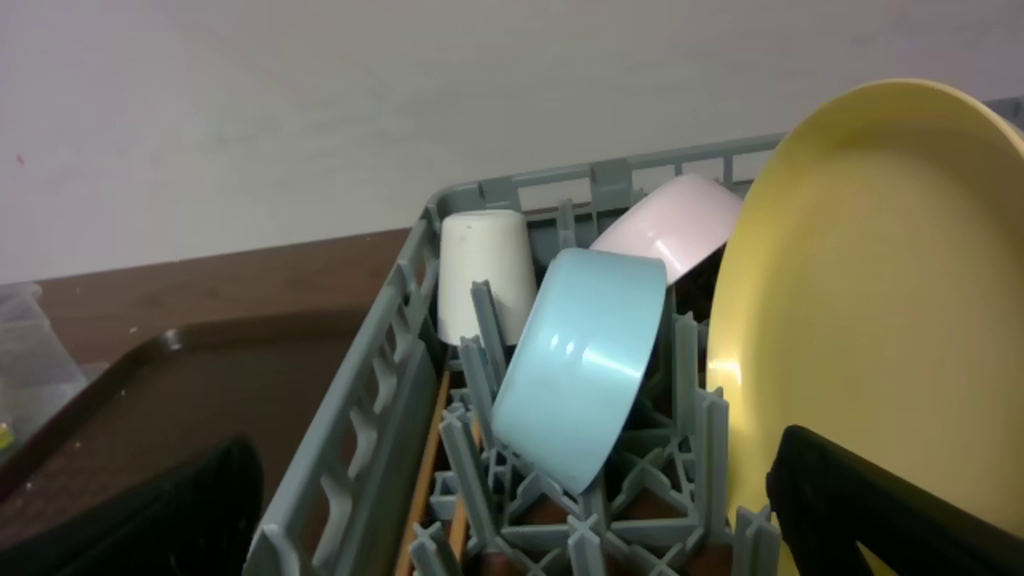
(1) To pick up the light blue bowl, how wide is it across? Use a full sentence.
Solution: A grasp on the light blue bowl requires a jaw opening of about 2.0 inches.
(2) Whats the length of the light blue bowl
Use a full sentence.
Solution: A ruler laid along the light blue bowl would read about 3.9 inches.
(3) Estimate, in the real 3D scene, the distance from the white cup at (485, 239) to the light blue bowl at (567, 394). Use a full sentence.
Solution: The straight-line distance between the white cup at (485, 239) and the light blue bowl at (567, 394) is 5.9 inches.
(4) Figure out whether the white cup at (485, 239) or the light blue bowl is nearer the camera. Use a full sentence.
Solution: Of the light blue bowl and the white cup at (485, 239), the shallower in depth is the light blue bowl.
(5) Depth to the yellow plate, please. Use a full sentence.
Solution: The yellow plate sits 7.5 inches from the camera.
